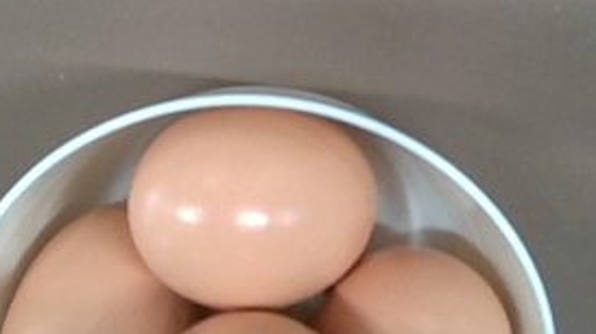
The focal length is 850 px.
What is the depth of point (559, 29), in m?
0.190
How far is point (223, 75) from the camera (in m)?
0.194
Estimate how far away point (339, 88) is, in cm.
19.5
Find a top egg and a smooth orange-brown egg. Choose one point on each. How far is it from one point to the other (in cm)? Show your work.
Top egg: at (254, 201), depth ≈ 15.1 cm
Smooth orange-brown egg: at (413, 313), depth ≈ 16.2 cm
Gap in the image plane ≈ 3.8 cm
Depth gap = 16.2 - 15.1 = 1.1 cm
Distance = √(gap in the image plane² + depth gap²) = √(3.8² + 1.1²) = 4.0 cm
